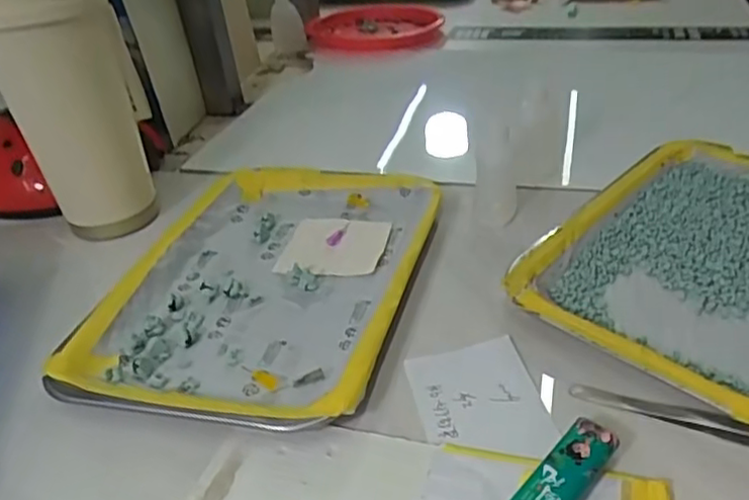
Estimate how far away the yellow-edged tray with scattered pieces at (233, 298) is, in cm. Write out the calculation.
Opposite edges: (45, 388), (438, 188)
Physical size ≈ 29.8 cm
Size in the image = √((438 - 45)² + (388 - 188)²) = 441 px
Focal length ≈ 670 px
Distance from the camera = focal length · physical size / size in the image = 670 · 29.8 / 441 = 45.3 cm
